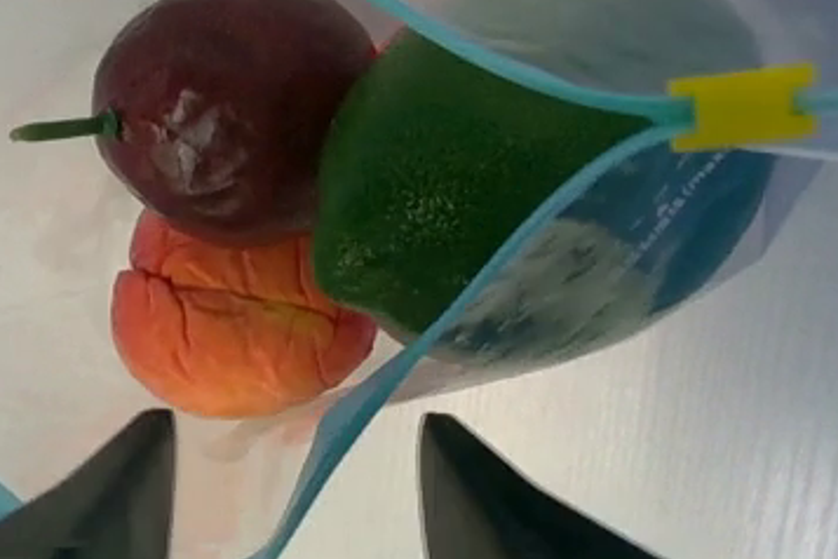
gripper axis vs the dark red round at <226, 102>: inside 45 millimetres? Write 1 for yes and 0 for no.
1
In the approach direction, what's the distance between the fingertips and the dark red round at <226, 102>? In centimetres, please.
6.4 centimetres.
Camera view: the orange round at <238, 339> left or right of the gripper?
Left, judging by the image.
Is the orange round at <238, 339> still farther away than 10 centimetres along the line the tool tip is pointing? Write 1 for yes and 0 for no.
0
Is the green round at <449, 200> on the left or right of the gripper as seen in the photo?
Right, no doubt.
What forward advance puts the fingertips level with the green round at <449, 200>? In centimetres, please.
Roughly 2.8 centimetres.
